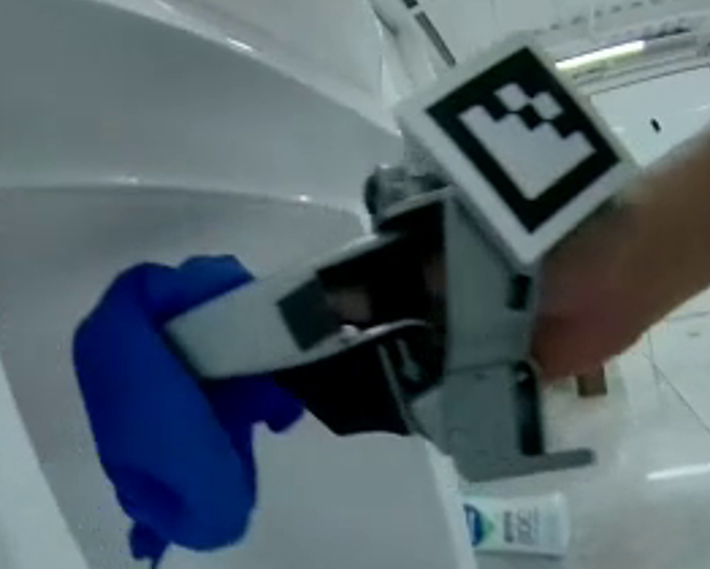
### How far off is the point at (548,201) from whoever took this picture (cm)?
roughly 12.7 centimetres

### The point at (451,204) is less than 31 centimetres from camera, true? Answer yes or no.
yes

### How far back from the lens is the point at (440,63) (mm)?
roughly 3647 millimetres

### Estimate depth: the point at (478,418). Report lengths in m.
roughly 0.141 metres

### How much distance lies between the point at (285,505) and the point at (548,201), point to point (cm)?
roughly 29.7 centimetres

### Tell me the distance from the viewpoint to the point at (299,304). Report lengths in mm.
roughly 134 millimetres

